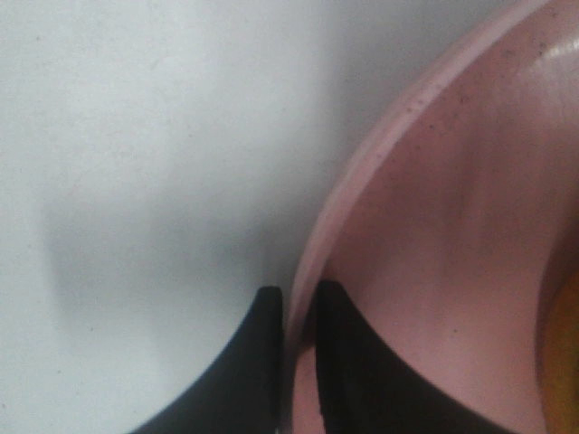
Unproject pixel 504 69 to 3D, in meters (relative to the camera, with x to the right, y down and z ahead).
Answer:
(0.052, -0.032, 0.110)

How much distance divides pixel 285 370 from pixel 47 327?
6.4 centimetres

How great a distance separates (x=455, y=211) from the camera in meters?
0.118

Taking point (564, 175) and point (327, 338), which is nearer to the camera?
point (327, 338)

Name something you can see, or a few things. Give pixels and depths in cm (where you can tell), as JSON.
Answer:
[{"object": "pink plate", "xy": [435, 226], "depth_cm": 11.9}, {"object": "burger", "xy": [566, 353]}]

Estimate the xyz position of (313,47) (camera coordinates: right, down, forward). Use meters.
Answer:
(0.005, -0.036, 0.106)

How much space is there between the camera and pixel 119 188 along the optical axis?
111mm

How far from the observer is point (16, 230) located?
111 millimetres

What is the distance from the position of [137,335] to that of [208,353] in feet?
0.066

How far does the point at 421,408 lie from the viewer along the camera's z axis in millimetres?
65

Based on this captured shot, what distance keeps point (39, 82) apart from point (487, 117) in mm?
104

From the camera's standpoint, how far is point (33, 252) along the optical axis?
11.4cm

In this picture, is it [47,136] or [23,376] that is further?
[23,376]

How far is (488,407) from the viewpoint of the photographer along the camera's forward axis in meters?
0.140

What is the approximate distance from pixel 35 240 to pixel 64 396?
4.8 centimetres

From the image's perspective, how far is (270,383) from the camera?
0.089 m

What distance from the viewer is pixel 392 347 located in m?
0.128
